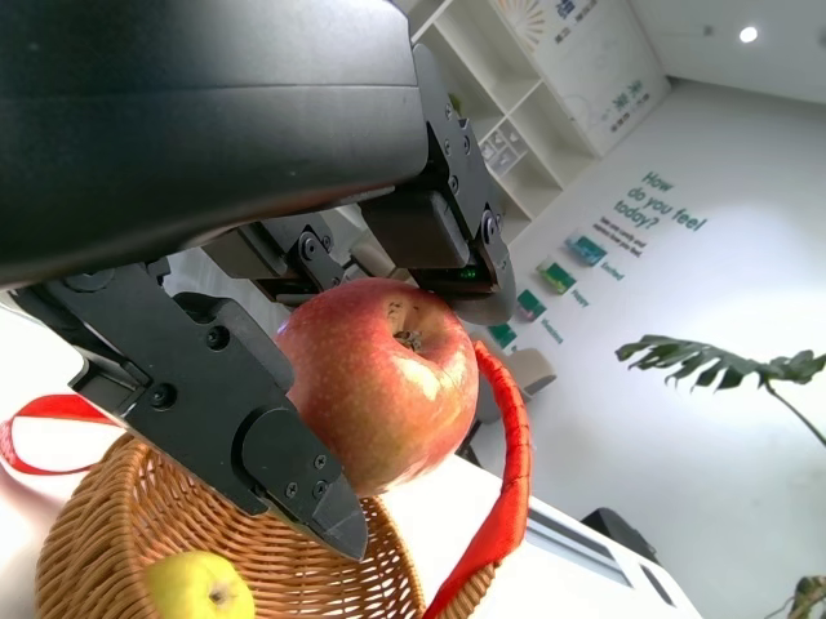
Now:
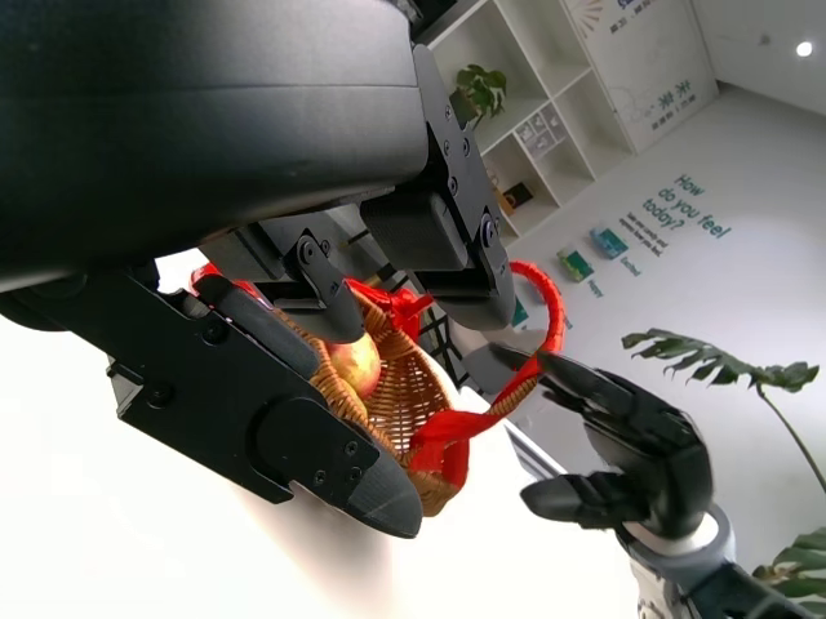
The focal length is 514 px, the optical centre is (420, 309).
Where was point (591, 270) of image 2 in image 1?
[573, 279]
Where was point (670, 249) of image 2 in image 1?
[649, 249]
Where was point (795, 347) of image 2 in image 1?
[794, 332]
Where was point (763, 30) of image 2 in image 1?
[705, 22]
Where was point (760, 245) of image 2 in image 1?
[739, 233]
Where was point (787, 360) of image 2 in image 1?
[790, 351]
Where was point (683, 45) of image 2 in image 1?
[629, 47]
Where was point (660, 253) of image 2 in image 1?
[639, 254]
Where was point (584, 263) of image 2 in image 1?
[564, 274]
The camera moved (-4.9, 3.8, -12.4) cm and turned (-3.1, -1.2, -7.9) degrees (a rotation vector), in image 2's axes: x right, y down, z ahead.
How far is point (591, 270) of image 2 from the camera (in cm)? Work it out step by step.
In image 1: (573, 279)
Lens distortion: small
With the camera's turn undone = (573, 279) rotated by (3.1, 1.2, 7.9) degrees = (590, 273)
Shift in y = 273 − 270 = 3 px, too small to triangulate
Estimated depth ≈ 348.5 cm
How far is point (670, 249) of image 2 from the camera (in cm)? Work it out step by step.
In image 1: (649, 249)
Lens distortion: small
With the camera's turn undone = (649, 249) rotated by (3.1, 1.2, 7.9) degrees = (672, 253)
Shift in y = 253 − 249 = 4 px, too small to triangulate
Estimated depth ≈ 319.2 cm
